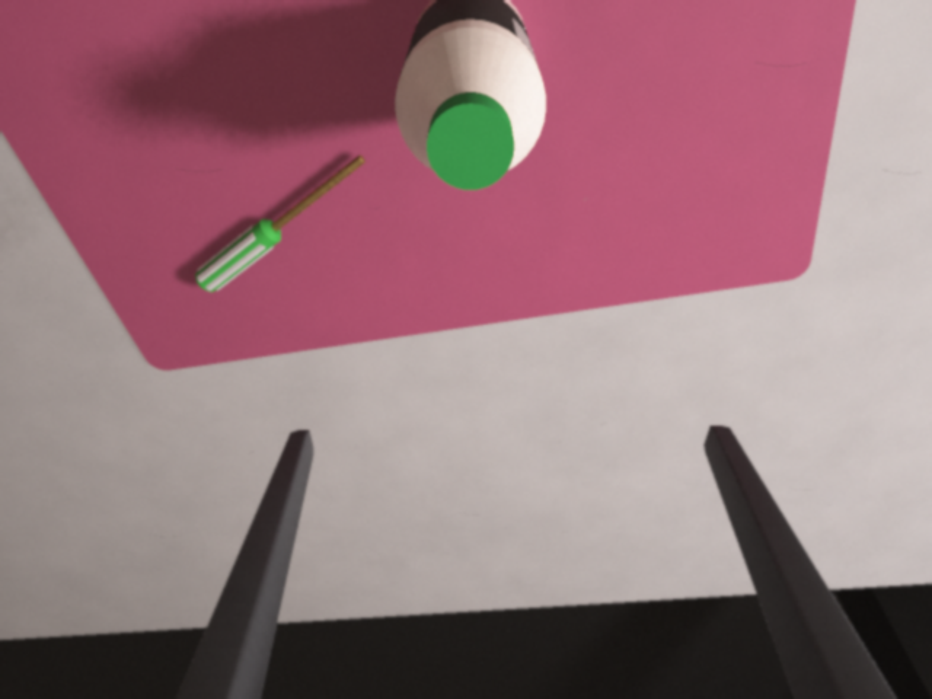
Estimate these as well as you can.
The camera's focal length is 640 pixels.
What depth would a depth sensor at the camera report for the spot at 284,380 in centimetres?
46.3
Is the robot's tool lined up with the bottle at 471,92, allowing 2 cm of error? Yes or no?
No.
Figure out whether the screwdriver at 261,238 lies left or right of the hand.
left
The gripper needs to line up with the spot at 648,185; what side-to-side move does that take in centimetres?
9.6 to the right
am i left of the spot at 609,258
Yes or no?
Yes.
Does the spot at 284,380 lie on the left-hand or right-hand side of the gripper?
left
depth of the screwdriver at 261,238
Measure in centimetres.
37.2
